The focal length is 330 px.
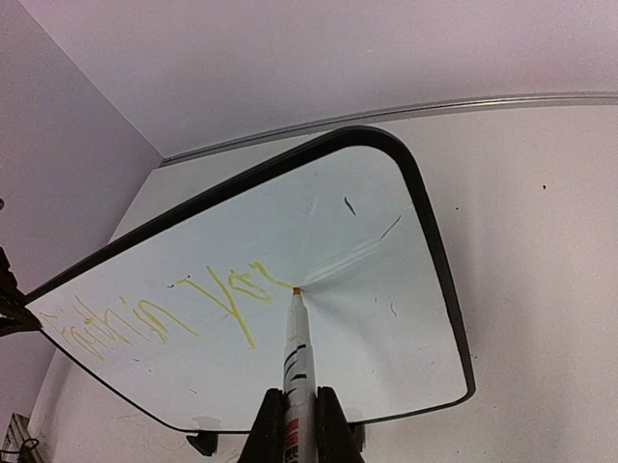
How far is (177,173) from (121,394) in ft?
1.757

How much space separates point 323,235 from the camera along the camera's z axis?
12.7 centimetres

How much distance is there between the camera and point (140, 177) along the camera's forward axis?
2.563 ft

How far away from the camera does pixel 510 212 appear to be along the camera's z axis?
28.7 cm

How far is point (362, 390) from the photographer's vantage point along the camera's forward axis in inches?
7.68

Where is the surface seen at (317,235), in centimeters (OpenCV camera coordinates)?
(0.6, 0.1, 12.7)

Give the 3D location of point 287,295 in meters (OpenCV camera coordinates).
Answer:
(-0.007, 0.028, 0.148)

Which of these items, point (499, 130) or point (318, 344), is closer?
point (318, 344)

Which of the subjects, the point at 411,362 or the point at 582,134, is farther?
the point at 582,134

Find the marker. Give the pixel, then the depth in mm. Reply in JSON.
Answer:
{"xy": [295, 352], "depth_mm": 106}

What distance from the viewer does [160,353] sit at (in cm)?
19.5

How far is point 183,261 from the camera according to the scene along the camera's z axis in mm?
143

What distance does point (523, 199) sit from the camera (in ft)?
0.940

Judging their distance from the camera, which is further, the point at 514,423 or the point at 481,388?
the point at 481,388

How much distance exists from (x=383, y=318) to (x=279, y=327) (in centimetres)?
5.2

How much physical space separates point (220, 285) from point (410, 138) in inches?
13.95

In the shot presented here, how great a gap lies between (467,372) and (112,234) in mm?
781

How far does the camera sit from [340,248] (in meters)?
0.130
